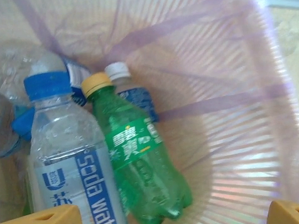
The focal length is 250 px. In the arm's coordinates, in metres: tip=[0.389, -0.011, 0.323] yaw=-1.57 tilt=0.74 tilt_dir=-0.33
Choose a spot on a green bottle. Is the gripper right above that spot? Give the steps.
Green bottle: at (137, 162)
Where the gripper would land: (129, 195)
Error right in the picture ≈ 0.005 m
Error up in the picture ≈ 0.028 m
Picture right, in the arm's axes = (cos(yaw), sin(yaw)) = (cos(-1.57), sin(-1.57)) = (0.001, -1.000)
Picture up, in the arm's axes = (-sin(yaw), cos(yaw)) = (1.000, 0.001)
Move = error right × picture right + error up × picture up = 0.005 × (0.001, -1.000) + 0.028 × (1.000, 0.001) = (0.028, -0.005) m
Goal = tip + move = (0.389, -0.011) + (0.028, -0.005) = (0.417, -0.016) m
Length of the move = √(0.028² + (-0.005)²) = 0.028 m
Lined up (within 0.02 m)? 0.028 ≥ 0.02, so no
